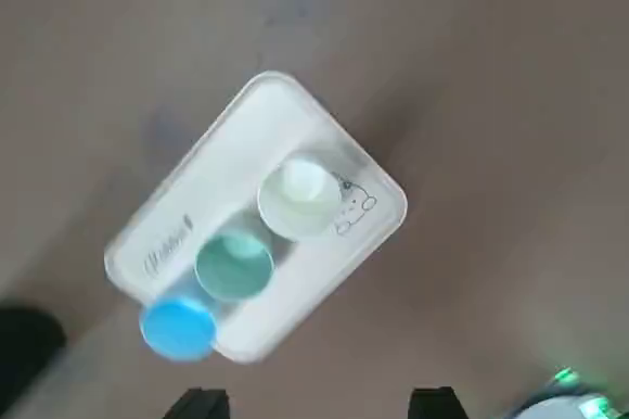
Operator: How much distance lies between the green cup at (234, 265) and the white cup at (299, 195), point to point, in cm?
Robot: 10.4 cm.
Operator: How broad is the white cup at (299, 195), in cm?
Robot: 8.8 cm.
Operator: In the real world, how wide is the green cup at (234, 265), in cm?
Robot: 8.7 cm.
Operator: Compute the depth of the green cup at (234, 265) in camera coordinates. Report lengths in cm.
Robot: 44.9 cm.
